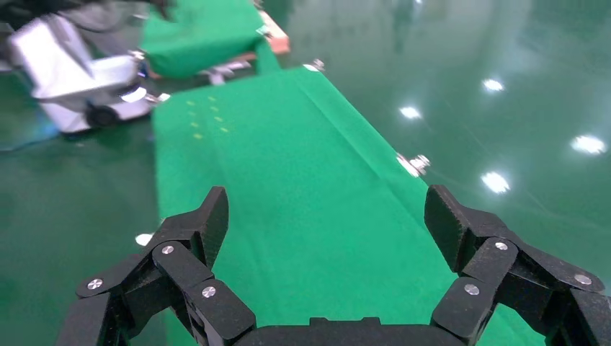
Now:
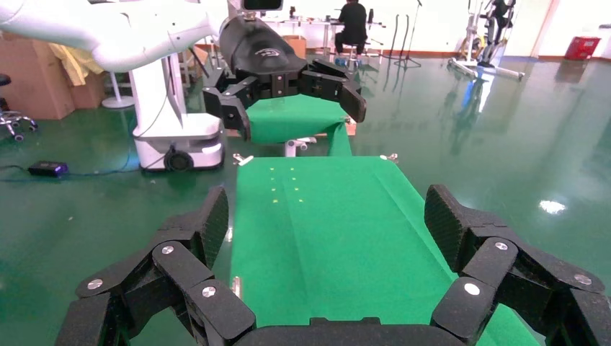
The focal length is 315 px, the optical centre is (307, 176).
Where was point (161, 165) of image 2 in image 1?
[84, 125]
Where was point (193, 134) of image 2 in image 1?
[107, 83]
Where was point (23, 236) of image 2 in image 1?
out of view
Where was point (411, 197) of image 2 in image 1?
[339, 103]
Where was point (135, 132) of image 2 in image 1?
[36, 95]
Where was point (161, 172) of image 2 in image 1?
[86, 133]
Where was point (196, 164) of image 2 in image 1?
[123, 116]
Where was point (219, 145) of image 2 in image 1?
[143, 91]
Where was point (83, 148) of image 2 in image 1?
out of view
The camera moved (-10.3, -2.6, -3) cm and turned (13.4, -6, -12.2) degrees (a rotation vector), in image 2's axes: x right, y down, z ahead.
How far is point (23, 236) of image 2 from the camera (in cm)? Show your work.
Same point in image 1: out of view, so can't triangulate
Estimated depth ≈ 139.6 cm
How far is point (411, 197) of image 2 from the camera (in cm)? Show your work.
Same point in image 1: (339, 103)
Lens distortion: small
With the camera's turn undone = (339, 103) rotated by (-13.4, 6, 12.2) degrees = (378, 189)
Shift in x = 378 - 411 = -33 px
Pixels from centre = 378 - 307 = 71 px
Depth = (focal length × move right - pixels from centre × move ahead) / shift = (315 × (-10.3) - 71 × (-3)) / (-33) = (-3244.5 - (-213)) / (-33) = -3031.5 / (-33) = 91.9 cm
